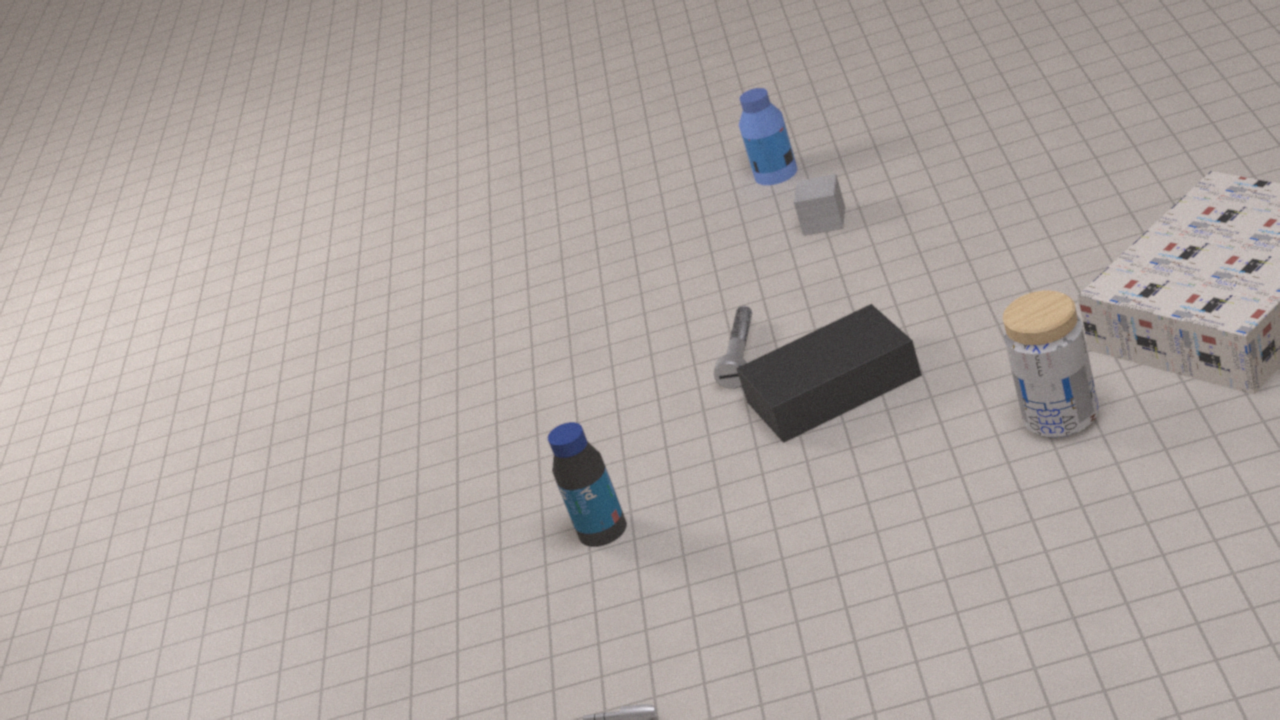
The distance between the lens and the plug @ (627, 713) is 4.6 ft.
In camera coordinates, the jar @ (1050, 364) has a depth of 4.9 ft.
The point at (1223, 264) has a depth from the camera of 5.2 ft.
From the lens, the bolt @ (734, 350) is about 5.7 ft away.
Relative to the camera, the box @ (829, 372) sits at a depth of 5.4 ft.
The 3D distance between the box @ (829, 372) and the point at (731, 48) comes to 2.6 ft.
